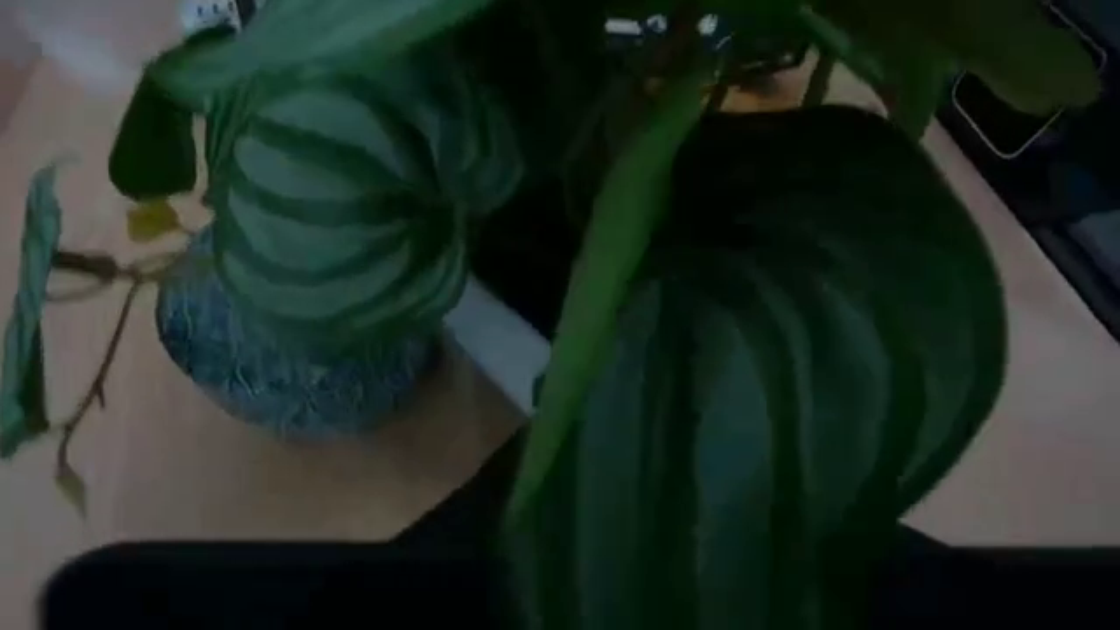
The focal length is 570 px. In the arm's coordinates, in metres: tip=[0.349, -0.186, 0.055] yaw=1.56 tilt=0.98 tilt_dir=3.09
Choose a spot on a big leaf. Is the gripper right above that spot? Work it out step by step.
Big leaf: pixel (25, 426)
Where the gripper would land: (595, 482)
Gap right in the image ~ -0.143 m
Gap up in the image ~ 0.011 m
Image right, in the arm's axes = (cos(yaw), sin(yaw)) = (cos(1.56), sin(1.56)) = (0.011, 1.000)
Image up, in the arm's axes = (-sin(yaw), cos(yaw)) = (-1.000, 0.011)
Move = gap right * image right + gap up * image up = -0.143 * (0.011, 1.000) + 0.011 * (-1.000, 0.011) = (-0.013, -0.143) m
Target = tip + move = (0.349, -0.186) + (-0.013, -0.143) = (0.336, -0.329) m
Distance to move = sqrt((-0.013)**2 + (-0.143)**2) = 0.144 m
Lined up (within 0.02 m)? 0.144 >= 0.02, so no
